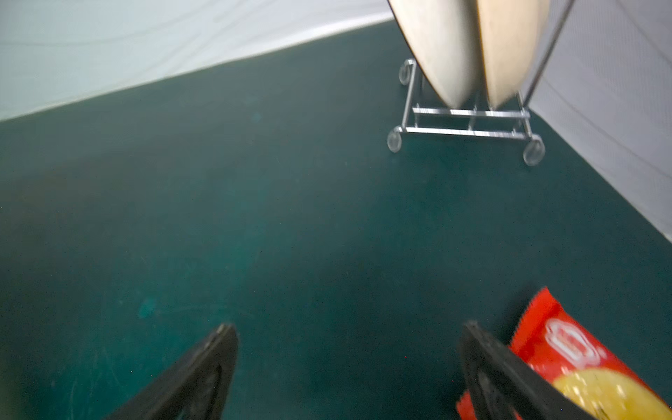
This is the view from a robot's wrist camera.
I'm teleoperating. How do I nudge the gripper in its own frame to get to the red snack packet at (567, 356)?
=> Right by 121 mm, down by 36 mm, forward by 18 mm.
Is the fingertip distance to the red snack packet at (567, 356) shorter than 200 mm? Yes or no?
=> Yes.
